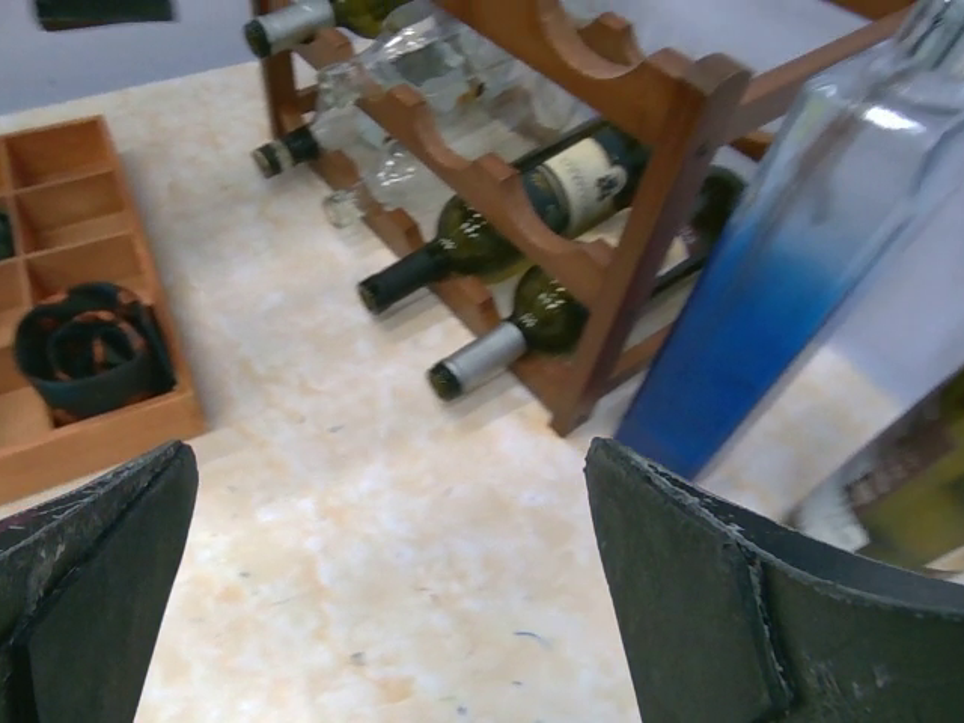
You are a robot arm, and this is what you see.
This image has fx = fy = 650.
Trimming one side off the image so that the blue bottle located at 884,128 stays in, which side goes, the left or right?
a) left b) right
a)
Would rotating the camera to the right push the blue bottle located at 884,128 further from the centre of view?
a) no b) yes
a)
